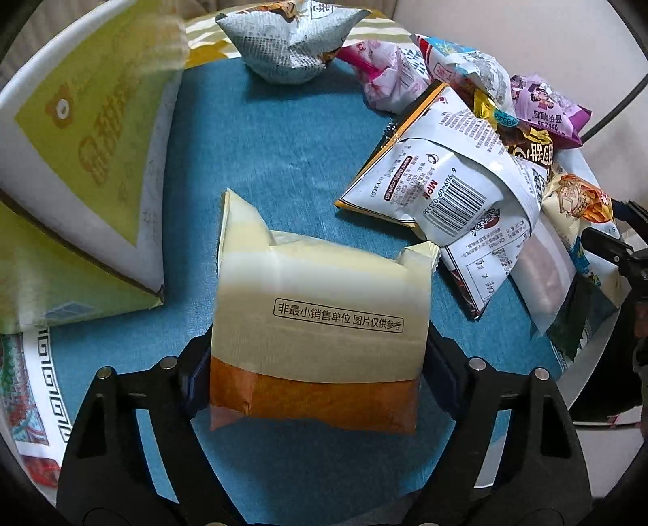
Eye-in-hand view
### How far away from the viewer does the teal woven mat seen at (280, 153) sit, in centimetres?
13.6 cm

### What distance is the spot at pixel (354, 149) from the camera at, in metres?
0.145 m

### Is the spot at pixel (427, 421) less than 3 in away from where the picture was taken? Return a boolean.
False

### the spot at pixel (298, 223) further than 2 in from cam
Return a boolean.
True

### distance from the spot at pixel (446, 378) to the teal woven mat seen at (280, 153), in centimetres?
13.8 cm

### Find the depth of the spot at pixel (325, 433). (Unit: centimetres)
9.3 cm

